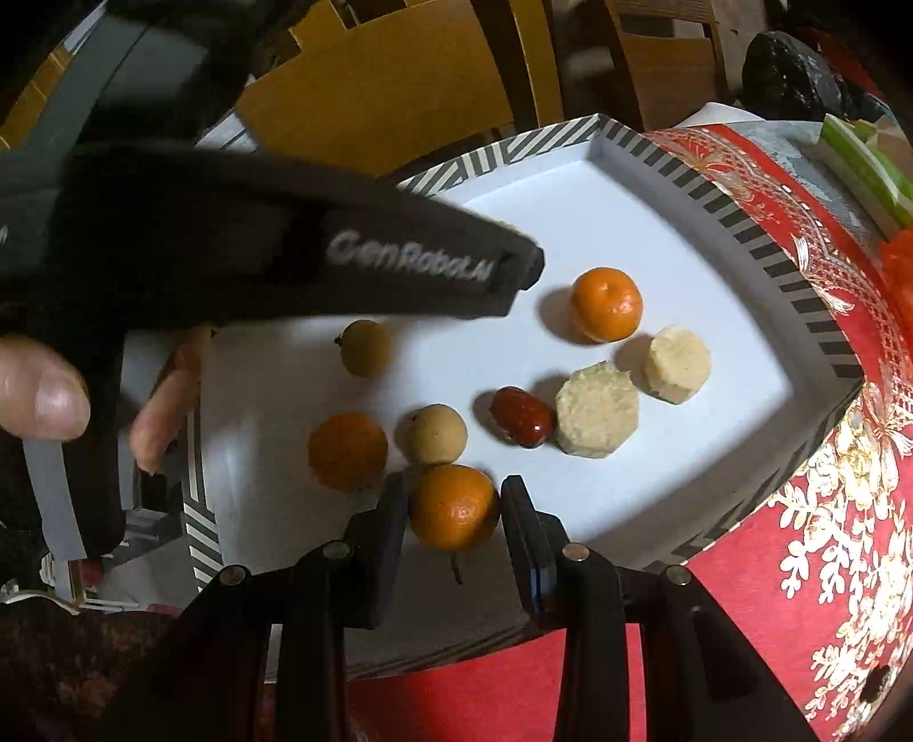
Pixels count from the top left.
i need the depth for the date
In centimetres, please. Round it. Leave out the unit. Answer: 13
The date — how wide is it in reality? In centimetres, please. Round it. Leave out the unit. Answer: 2
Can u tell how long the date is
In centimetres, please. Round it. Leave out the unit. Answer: 3
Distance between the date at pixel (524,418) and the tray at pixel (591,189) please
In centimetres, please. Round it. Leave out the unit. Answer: 16
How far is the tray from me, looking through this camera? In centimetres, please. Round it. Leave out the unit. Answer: 18
